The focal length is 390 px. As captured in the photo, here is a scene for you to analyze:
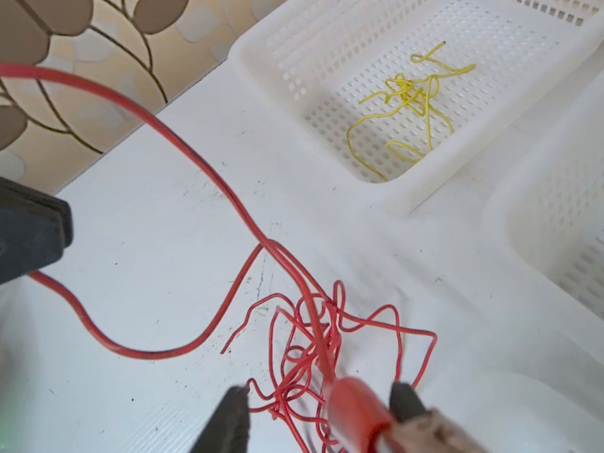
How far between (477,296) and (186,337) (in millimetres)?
264

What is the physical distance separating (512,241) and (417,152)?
181 mm

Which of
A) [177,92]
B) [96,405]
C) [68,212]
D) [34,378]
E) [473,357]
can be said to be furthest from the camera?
[177,92]

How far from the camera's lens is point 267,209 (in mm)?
428

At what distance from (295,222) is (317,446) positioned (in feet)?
0.608

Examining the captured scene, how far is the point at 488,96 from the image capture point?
0.394m

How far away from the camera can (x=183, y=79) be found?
0.642 metres

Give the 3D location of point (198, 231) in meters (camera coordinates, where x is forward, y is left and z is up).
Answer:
(0.444, 0.113, -0.003)

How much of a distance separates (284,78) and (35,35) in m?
0.329

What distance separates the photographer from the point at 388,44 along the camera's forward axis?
474 mm

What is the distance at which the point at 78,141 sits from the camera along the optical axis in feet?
1.979

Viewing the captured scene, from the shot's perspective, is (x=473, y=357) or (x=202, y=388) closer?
(x=473, y=357)

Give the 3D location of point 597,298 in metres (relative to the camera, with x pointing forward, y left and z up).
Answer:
(0.287, -0.217, -0.048)

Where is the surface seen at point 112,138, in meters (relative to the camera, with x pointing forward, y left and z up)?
(0.629, 0.301, 0.135)

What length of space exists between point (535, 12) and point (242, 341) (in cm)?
45.3

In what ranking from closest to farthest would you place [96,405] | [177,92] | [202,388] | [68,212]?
1. [68,212]
2. [202,388]
3. [96,405]
4. [177,92]

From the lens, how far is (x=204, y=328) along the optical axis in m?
0.387

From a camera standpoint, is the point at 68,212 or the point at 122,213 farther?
the point at 122,213

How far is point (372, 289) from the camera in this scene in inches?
13.82

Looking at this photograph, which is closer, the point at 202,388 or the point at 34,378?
the point at 202,388

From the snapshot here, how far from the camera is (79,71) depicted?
0.546m

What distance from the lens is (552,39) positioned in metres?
0.398

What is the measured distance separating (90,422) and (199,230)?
189 mm
